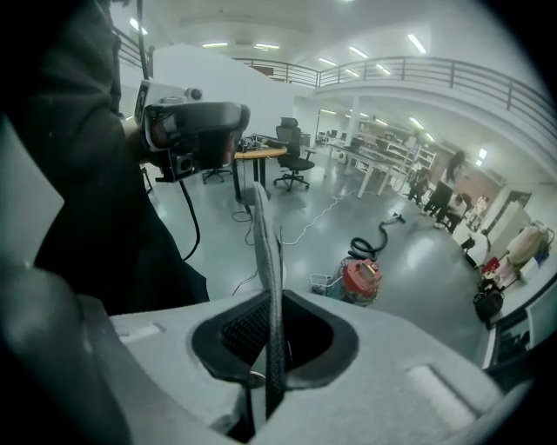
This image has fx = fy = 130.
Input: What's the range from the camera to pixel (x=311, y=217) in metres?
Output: 1.7 m
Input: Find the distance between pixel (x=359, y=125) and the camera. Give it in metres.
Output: 3.3 m
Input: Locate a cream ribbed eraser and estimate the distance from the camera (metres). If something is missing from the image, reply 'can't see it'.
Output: can't see it
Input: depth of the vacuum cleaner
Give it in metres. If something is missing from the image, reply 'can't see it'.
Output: 0.6 m
